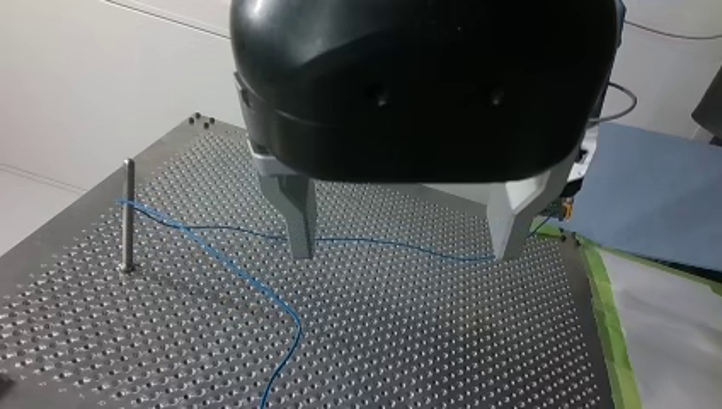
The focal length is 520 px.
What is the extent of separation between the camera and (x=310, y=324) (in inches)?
25.89

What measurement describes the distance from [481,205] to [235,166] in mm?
491

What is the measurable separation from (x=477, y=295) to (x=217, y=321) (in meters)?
0.394

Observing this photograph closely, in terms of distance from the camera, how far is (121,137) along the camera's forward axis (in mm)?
1662

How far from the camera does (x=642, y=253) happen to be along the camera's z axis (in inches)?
42.18

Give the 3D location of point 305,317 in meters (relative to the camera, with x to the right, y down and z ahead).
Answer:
(-0.079, 0.125, 0.665)

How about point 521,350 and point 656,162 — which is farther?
point 656,162

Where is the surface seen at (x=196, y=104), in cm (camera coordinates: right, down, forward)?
(-51.1, -34.8, 155.7)

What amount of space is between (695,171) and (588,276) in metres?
0.564

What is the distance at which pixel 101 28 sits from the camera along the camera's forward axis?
1477 mm

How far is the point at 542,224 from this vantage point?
1.048 m

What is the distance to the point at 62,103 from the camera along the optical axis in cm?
163.1

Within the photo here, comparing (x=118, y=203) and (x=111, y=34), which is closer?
(x=118, y=203)

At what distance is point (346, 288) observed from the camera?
28.83 inches

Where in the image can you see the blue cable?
[247,276]

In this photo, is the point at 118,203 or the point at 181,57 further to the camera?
the point at 181,57

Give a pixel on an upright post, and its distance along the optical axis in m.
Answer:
(128, 212), 0.609 m

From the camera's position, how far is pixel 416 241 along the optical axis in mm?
883

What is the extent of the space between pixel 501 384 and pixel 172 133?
718 mm
